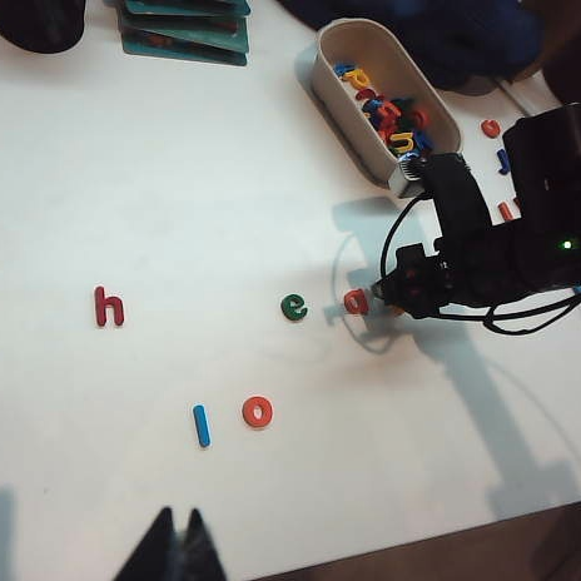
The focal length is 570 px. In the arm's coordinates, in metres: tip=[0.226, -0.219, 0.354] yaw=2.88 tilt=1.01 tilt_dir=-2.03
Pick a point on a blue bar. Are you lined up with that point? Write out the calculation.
Blue bar: pixel (203, 432)
Going straight down, the gripper lands at: (58, 573)
Gap right in the picture ≈ 0.090 m
Gap up in the picture ≈ 0.100 m
Picture right, in the arm's axes = (cos(yaw), sin(yaw)) = (cos(2.88), sin(2.88)) = (-0.966, 0.259)
Picture up, in the arm's axes = (-sin(yaw), cos(yaw)) = (-0.259, -0.966)
Move = gap right × picture right + gap up × picture up = 0.090 × (-0.966, 0.259) + 0.100 × (-0.259, -0.966) = (-0.113, -0.073) m
Target = tip + move = (0.226, -0.219) + (-0.113, -0.073) = (0.113, -0.292) m
Distance to move = √((-0.113)² + (-0.073)²) = 0.135 m
Lined up (within 0.02 m)? 0.135 ≥ 0.02, so no
